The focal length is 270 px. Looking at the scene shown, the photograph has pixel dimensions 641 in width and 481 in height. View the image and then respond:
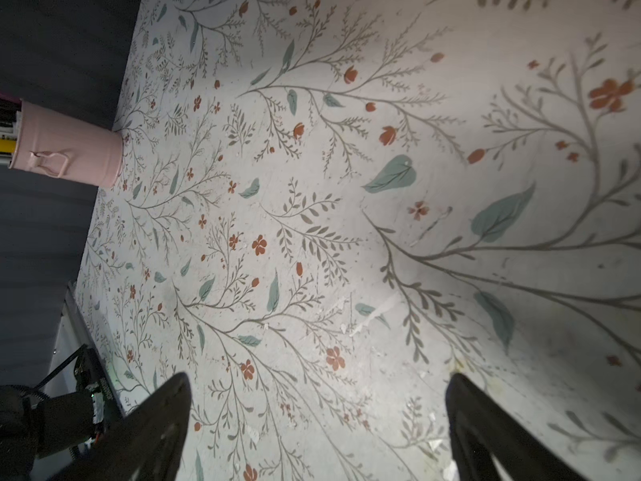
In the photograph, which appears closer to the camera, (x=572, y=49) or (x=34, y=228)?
(x=572, y=49)

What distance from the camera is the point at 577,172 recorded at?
0.379 feet

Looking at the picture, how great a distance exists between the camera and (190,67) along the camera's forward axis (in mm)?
329

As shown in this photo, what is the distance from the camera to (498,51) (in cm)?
13.7

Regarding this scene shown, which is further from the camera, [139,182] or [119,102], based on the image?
[119,102]

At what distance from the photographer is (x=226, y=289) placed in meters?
0.248

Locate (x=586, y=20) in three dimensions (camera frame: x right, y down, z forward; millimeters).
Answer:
(118, -91, 118)

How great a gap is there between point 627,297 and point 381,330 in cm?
10.4

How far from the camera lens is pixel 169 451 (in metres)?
0.083

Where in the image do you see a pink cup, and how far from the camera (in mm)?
[69, 145], 381 mm

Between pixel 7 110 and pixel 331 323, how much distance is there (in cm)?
47.8

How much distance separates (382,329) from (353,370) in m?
0.032

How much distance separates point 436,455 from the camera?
13.7 centimetres

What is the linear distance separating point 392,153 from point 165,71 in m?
0.369

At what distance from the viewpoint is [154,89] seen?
15.16 inches

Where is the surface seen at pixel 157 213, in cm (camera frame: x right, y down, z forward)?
(-20.8, -3.3, 34.4)

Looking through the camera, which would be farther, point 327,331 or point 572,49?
point 327,331

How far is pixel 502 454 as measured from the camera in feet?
0.224
